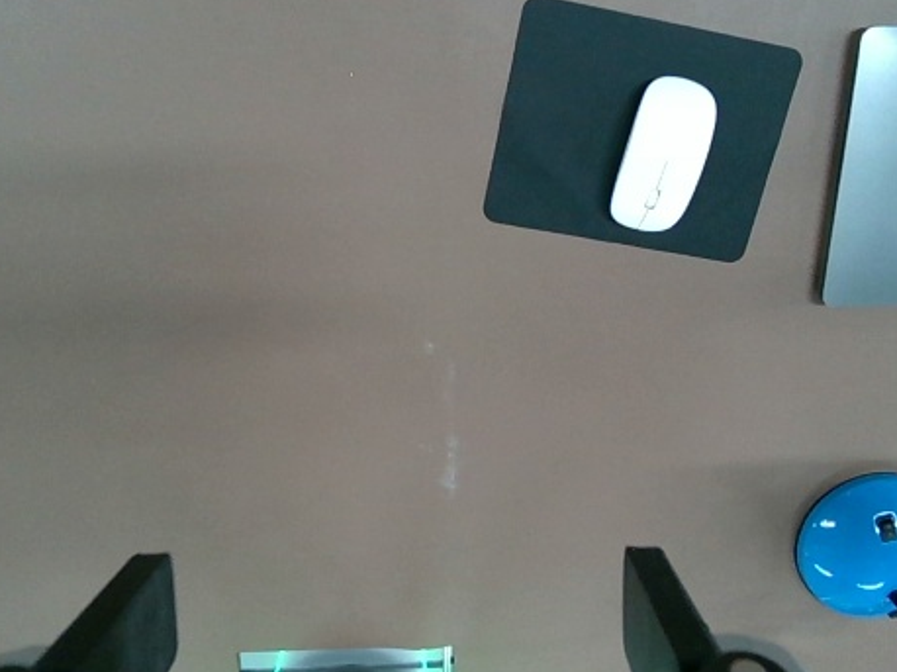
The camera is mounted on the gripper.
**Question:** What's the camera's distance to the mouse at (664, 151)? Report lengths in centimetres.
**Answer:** 54.0 centimetres.

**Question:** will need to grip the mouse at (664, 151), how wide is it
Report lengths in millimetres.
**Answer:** 58 millimetres.

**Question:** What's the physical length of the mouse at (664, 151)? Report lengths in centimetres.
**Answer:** 11.1 centimetres.

